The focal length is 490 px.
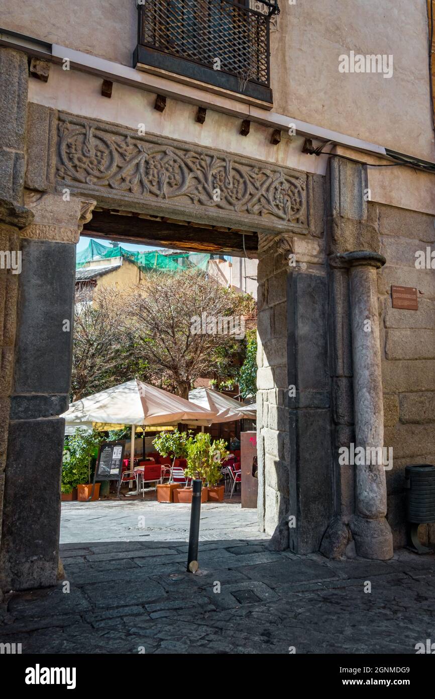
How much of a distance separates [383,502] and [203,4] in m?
4.86

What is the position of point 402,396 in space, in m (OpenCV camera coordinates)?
(1.89, 0.48, 5.05)

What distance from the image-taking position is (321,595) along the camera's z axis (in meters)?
3.61

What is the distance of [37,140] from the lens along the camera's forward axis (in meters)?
3.75

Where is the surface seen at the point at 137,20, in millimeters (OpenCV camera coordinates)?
(-679, -2785, 4191)

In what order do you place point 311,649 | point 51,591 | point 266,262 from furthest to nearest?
point 266,262, point 51,591, point 311,649

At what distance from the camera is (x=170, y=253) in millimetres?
25797

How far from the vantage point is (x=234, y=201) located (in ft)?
14.9

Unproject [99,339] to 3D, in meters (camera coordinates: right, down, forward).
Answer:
(-3.85, -0.34, 16.16)

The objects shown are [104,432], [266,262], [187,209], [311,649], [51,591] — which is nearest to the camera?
[311,649]

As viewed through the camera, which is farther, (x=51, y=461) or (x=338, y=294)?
(x=338, y=294)

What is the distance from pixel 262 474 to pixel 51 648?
318 centimetres

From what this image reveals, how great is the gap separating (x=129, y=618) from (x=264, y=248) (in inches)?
153

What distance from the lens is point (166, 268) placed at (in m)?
22.4

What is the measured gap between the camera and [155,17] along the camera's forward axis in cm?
425

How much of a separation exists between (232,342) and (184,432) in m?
6.19

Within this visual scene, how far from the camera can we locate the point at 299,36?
500cm

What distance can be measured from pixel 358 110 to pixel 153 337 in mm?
11999

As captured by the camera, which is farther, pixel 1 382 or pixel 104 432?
pixel 104 432

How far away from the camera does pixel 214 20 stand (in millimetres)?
4641

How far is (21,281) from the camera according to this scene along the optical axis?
3.64m

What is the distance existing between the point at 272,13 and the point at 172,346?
39.8 feet

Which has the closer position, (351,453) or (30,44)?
(30,44)
